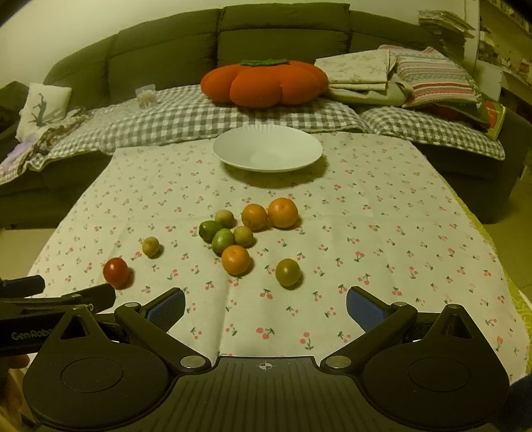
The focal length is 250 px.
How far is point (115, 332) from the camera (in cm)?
7.4
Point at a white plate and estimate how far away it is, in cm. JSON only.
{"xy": [252, 147], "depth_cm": 50.2}
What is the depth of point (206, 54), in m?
0.877
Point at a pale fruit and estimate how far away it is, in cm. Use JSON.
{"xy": [244, 239], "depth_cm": 31.1}
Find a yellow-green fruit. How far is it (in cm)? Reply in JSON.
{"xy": [150, 245], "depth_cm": 30.6}
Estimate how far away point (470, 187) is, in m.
0.653
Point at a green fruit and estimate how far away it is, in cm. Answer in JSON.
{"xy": [209, 228], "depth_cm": 31.5}
